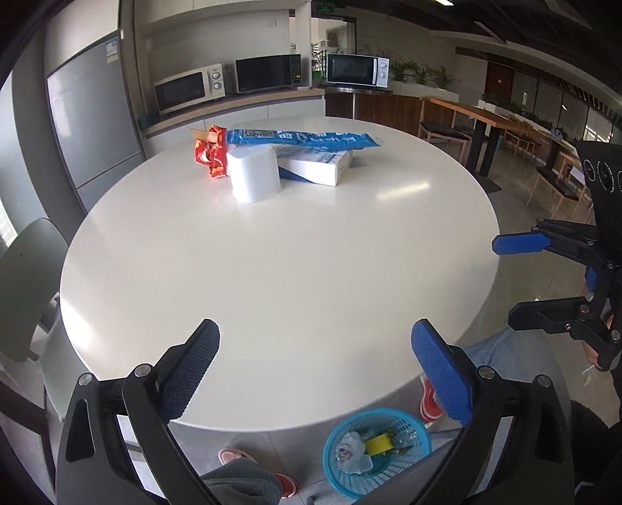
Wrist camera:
<question>how far the surface at <503, 276> from the surface at <338, 333>
Roughly is fine.</question>
<answer>approximately 1.41 m</answer>
<question>Distance of the surface at <200, 427> from the lens? Roughly is fine.</question>
<answer>approximately 0.11 m</answer>
<question>Tell me how far into the scene the surface at <454, 227> sits, measured from the camera. Roughly is fine.</question>
<answer>approximately 0.24 m</answer>
<question>Judging from the image, how far is the surface at <454, 227> from the surface at <200, 427>? Roughly is fine.</question>
<answer>approximately 0.30 m</answer>
